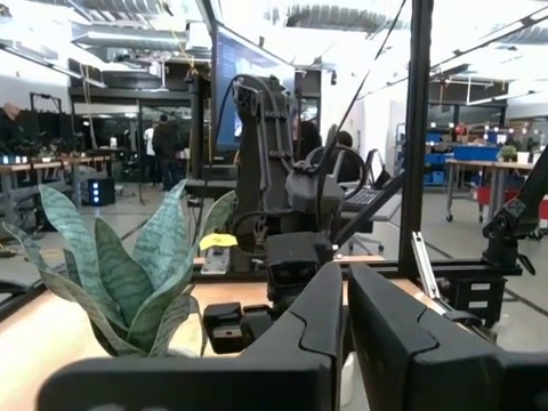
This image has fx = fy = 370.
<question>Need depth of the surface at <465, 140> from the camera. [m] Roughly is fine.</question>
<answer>5.0 meters.</answer>
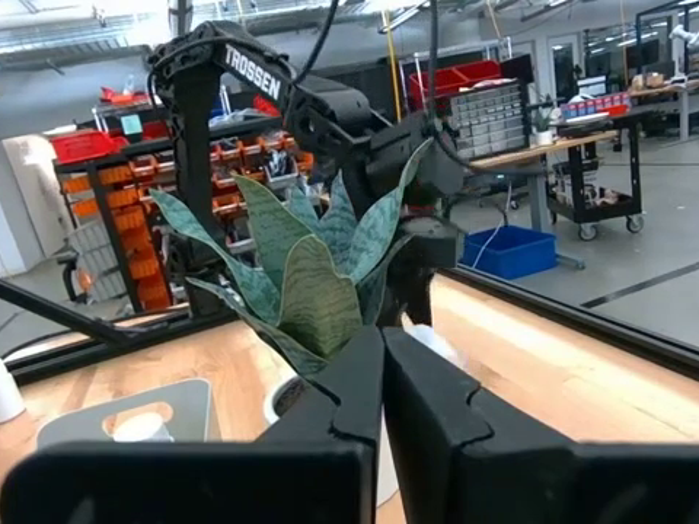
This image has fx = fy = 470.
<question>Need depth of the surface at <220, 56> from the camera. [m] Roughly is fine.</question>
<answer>0.5 meters.</answer>
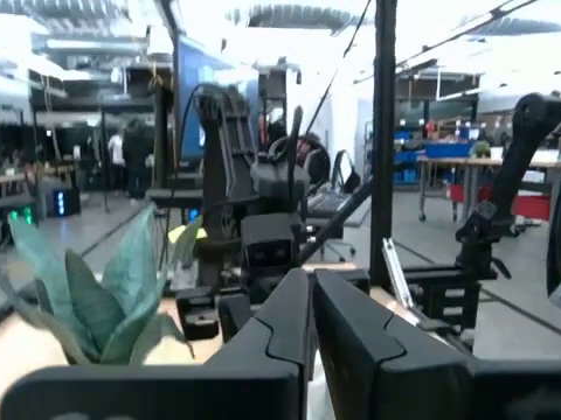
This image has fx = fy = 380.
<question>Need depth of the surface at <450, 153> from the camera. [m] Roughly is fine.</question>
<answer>5.1 meters.</answer>
